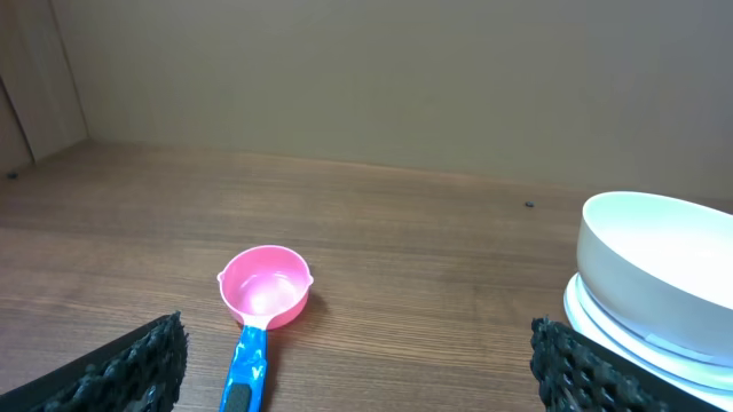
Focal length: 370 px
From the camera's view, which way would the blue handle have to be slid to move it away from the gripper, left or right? left
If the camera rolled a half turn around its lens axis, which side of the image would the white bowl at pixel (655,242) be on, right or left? left
